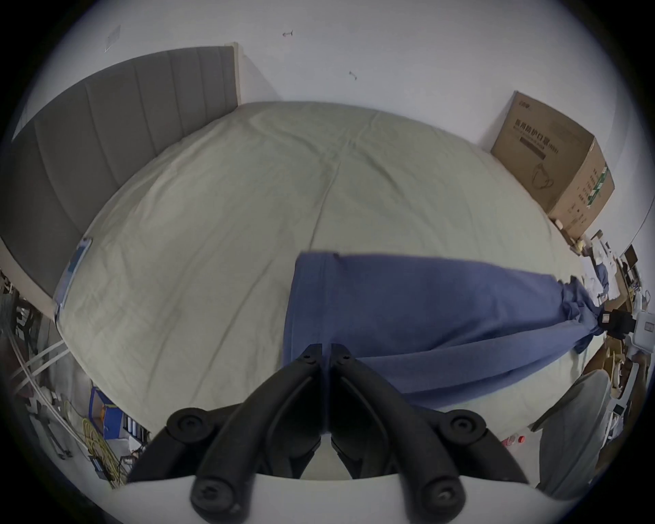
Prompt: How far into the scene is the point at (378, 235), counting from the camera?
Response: Maybe 231 mm.

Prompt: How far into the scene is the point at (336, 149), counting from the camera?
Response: Maybe 369 mm.

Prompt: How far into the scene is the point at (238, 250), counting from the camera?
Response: Maybe 199 mm.

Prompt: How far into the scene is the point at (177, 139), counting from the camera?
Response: Maybe 431 mm.

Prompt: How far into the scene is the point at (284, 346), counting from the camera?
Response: Maybe 145 mm.

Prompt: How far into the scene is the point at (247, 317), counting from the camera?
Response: Maybe 158 mm.

